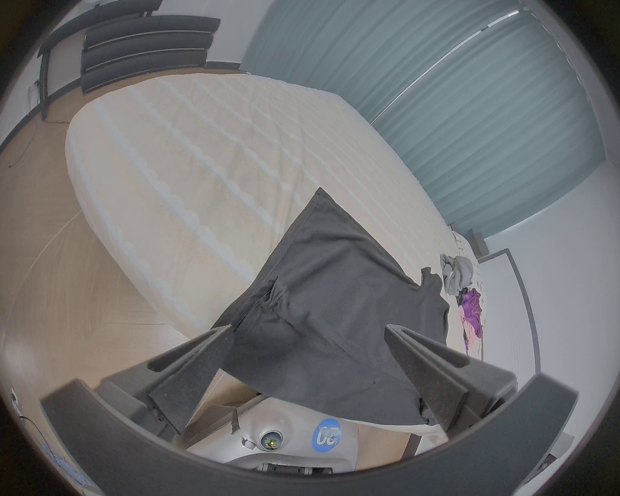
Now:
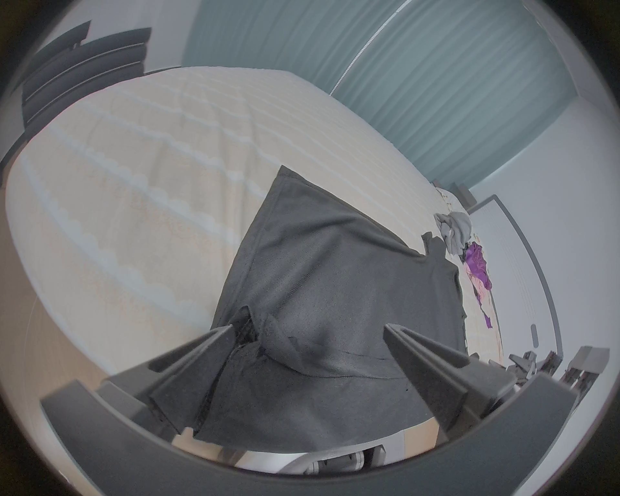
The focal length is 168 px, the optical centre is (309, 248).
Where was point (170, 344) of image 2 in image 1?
[222, 285]
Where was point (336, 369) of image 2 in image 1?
[326, 338]
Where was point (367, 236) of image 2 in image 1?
[371, 255]
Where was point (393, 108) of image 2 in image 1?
[427, 148]
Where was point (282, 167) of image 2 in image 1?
[319, 188]
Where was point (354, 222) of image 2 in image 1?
[363, 242]
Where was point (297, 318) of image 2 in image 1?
[308, 294]
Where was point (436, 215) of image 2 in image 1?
[442, 255]
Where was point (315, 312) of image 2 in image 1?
[321, 294]
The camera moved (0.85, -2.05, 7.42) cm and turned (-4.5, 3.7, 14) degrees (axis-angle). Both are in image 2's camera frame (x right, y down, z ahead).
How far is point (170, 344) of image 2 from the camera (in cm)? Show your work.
In image 1: (222, 285)
Lens distortion: too large to triangulate
Depth by eye ≈ 9.0 cm
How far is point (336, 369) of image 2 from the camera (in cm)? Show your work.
In image 1: (326, 338)
Lens distortion: too large to triangulate
Depth by eye ≈ 13.6 cm
